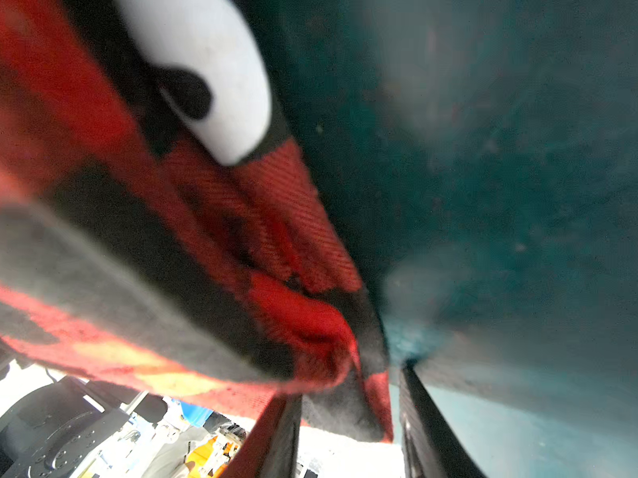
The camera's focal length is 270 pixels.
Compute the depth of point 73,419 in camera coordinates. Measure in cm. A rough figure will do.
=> Approximately 31 cm.
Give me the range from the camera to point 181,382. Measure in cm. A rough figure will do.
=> Maybe 10 cm.
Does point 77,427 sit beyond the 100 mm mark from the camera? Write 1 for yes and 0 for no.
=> 1
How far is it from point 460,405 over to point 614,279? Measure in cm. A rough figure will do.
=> ~7 cm
